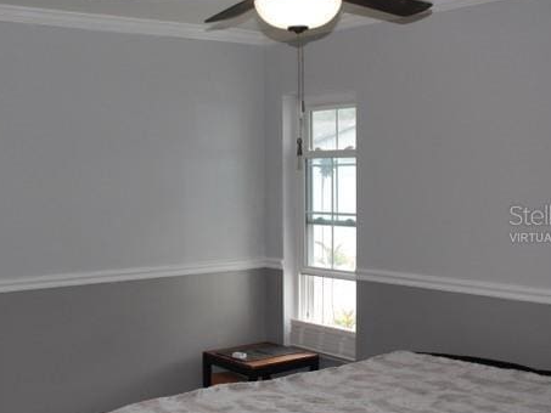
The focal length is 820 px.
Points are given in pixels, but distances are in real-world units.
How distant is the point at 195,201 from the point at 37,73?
49.6 inches

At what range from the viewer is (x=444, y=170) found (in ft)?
14.4

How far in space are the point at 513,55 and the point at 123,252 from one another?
8.03 ft

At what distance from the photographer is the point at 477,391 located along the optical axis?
345 cm

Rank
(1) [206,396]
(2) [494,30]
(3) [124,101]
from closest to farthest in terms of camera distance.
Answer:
(1) [206,396]
(2) [494,30]
(3) [124,101]

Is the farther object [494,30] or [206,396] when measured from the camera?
[494,30]

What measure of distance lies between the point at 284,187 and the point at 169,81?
39.8 inches

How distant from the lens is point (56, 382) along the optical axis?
4.64 metres

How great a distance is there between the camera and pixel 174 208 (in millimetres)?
5110

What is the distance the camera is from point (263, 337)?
5.54m

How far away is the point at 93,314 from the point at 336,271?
1.51 metres

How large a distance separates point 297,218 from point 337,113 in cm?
75

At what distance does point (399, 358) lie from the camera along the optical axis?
4041 millimetres

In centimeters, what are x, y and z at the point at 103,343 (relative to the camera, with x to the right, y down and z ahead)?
(-102, 81, 482)

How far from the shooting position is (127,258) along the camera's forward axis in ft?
16.1

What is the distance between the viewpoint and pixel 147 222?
16.4 feet

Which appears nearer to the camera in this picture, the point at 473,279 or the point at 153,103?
the point at 473,279

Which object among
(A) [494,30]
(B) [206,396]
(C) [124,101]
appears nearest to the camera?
(B) [206,396]

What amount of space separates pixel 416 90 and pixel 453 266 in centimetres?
97

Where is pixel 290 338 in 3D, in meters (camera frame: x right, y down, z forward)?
(0.10, 0.87, 5.44)

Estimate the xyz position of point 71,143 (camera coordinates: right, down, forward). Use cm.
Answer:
(-117, -36, 469)

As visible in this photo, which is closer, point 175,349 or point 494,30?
point 494,30

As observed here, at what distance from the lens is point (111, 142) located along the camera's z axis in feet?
15.9
